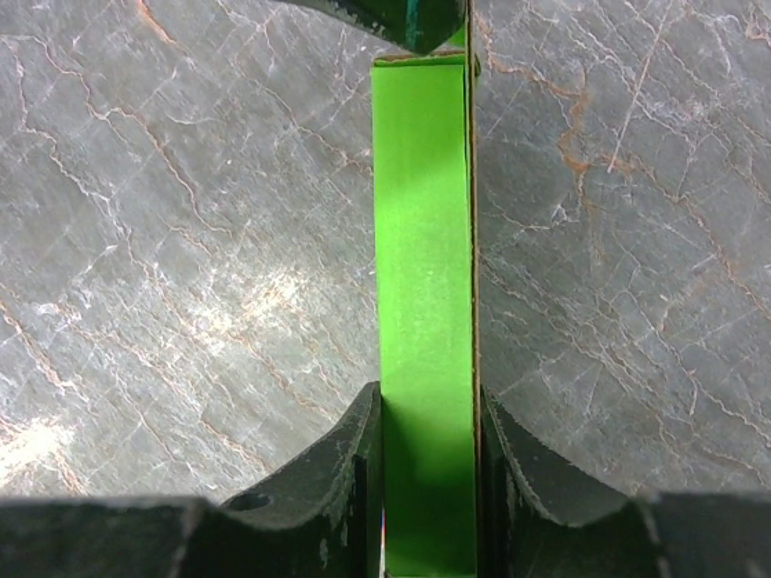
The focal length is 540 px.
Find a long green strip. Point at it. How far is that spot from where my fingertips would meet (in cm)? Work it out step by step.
Where the fingertips would meet: at (430, 398), depth ≈ 14.9 cm
Long green strip: at (421, 109), depth ≈ 12.4 cm
Forward = object depth - fingertip depth = 12.4 - 14.9 = -2.5 cm
Right of the fingertips ≈ -0.2 cm
Down from the fingertips ≈ -6.9 cm
Total distance = √(forward² + right² + down²) = √((-2.5)² + (-0.2)² + (-6.9)²) = 7.3 cm
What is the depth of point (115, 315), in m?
0.21
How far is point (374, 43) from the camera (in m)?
0.21
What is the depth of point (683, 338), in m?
0.20
